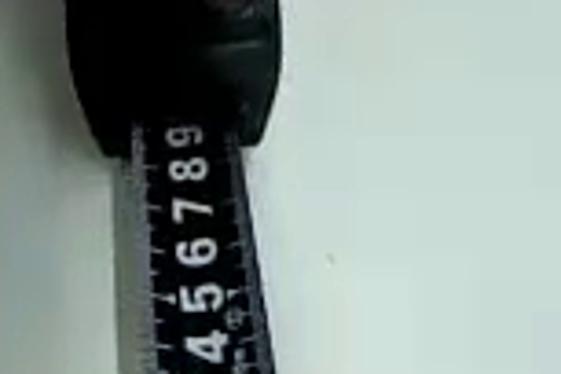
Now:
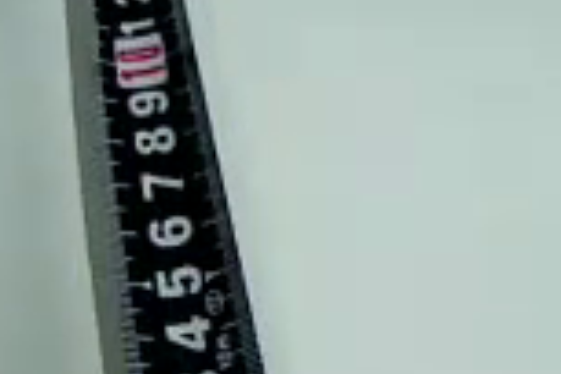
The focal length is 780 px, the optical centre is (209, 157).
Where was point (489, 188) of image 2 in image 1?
out of view
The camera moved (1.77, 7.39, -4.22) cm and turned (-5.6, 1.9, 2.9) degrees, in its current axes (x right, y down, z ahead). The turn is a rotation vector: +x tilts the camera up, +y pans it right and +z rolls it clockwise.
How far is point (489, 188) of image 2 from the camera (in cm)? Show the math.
Match in image 1: out of view, so can't triangulate
Depth ≈ 16.1 cm
